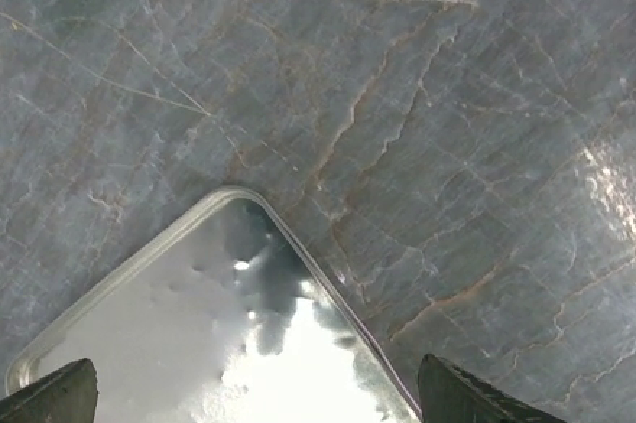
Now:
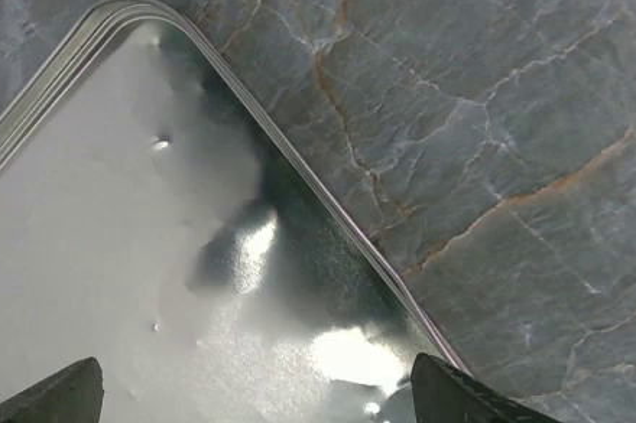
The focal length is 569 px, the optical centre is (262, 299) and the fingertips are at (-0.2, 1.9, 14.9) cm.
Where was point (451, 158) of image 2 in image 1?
[405, 278]
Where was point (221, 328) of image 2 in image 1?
[266, 377]
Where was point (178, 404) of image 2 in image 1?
out of view
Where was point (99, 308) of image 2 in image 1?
[185, 364]
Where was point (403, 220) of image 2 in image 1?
[379, 312]
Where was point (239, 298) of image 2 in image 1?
[279, 357]
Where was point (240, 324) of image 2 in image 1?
[279, 374]
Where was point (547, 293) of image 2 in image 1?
[462, 357]
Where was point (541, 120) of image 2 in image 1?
[450, 259]
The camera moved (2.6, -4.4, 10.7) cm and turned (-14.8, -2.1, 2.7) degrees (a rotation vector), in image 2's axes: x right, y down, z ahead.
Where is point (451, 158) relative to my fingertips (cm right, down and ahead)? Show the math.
Same point in image 1: (405, 278)
Lens distortion: too large to triangulate
Depth: about 14.6 cm
Right of the camera = (x - centre x) * depth / focal length = (451 - 262) * 14.6 / 569 = 4.8 cm
Down from the camera = (y - centre y) * depth / focal length = (158 - 299) * 14.6 / 569 = -3.6 cm
From the fingertips = (right, down, depth) - fingertips = (4.8, -3.6, 14.6) - (-0.2, 1.9, 14.9) = (5.0, -5.5, -0.3) cm
Is that point where the fingertips would close? no
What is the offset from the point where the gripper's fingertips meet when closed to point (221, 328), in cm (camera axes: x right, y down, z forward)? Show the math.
Same point in image 1: (266, 377)
Lens distortion: small
Without the rotation = (266, 377) rotated by (14.8, 2.1, -2.7) degrees = (287, 228)
Disparity in y = 228 - 328 = -100 px
Pixels from centre = 228 - 299 = -71 px
Depth = (focal length * move down - pixels from centre * move ahead) / disparity = (569 * (-4.4) - (-71) * 10.7) / (-100) = (-2503.6 - (-759.7)) / (-100) = -1743.9 / (-100) = 17.4 cm
Right of the camera = (x - centre x) * depth / focal length = (221 - 262) * 17.4 / 569 = -1.3 cm
Down from the camera = (y - centre y) * depth / focal length = (328 - 299) * 17.4 / 569 = 0.9 cm
From the fingertips = (right, down, depth) - fingertips = (-1.3, 0.9, 17.4) - (-0.2, 1.9, 14.9) = (-1.1, -1.0, 2.5) cm
Is that point where the fingertips would close? no
